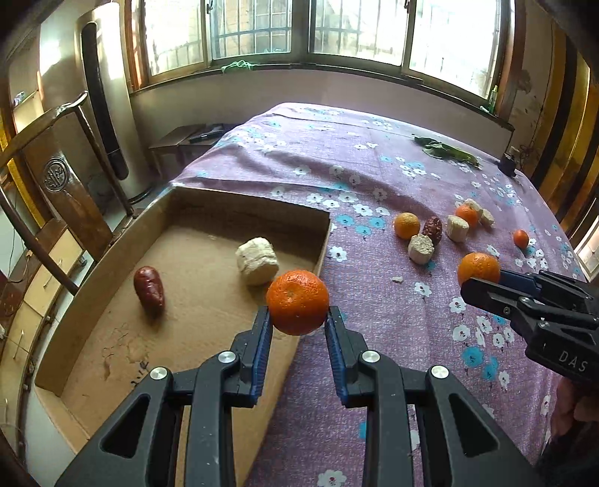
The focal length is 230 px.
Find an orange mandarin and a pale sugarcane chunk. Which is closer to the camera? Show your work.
Orange mandarin: at (298, 302), depth: about 10.8 cm
Pale sugarcane chunk: at (257, 260), depth: about 19.0 cm
Depths: 10.8 < 19.0
Closer to the camera: orange mandarin
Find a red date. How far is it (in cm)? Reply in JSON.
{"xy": [149, 289], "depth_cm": 16.7}
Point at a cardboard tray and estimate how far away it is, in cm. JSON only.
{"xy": [112, 262], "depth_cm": 18.6}
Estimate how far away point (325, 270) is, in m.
0.228
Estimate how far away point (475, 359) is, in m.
0.154
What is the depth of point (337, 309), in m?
0.113
